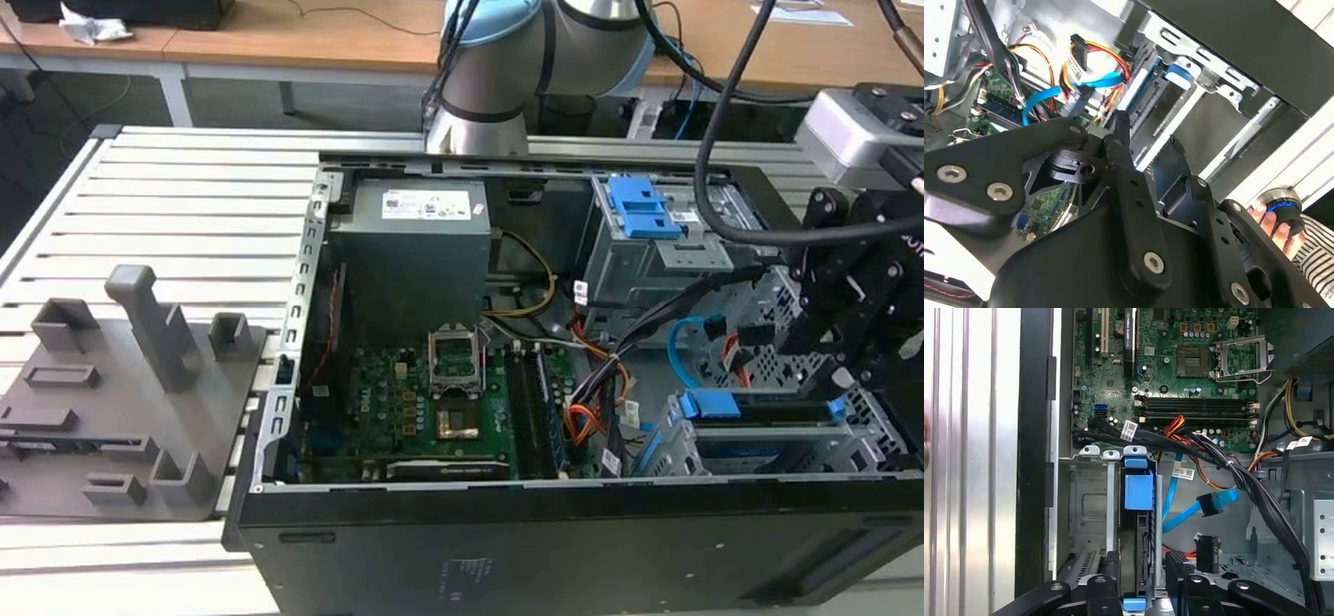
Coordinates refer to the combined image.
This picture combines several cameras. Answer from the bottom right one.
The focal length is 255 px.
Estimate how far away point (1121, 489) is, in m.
0.195
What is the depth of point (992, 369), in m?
0.350
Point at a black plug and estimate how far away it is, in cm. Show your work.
Pixel: (1210, 503)
Opposite edges: (1205, 494), (1213, 515)
Apparent size = sqrt((1213 - 1205)**2 + (515 - 494)**2) = 22 px
Real size ~ 1.4 cm
Distance = focal length * real size / apparent size = 255 * 1.4 / 22 = 16.2 cm
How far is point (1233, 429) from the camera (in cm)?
33.5
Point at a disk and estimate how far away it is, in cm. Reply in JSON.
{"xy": [1138, 491], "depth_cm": 19.1}
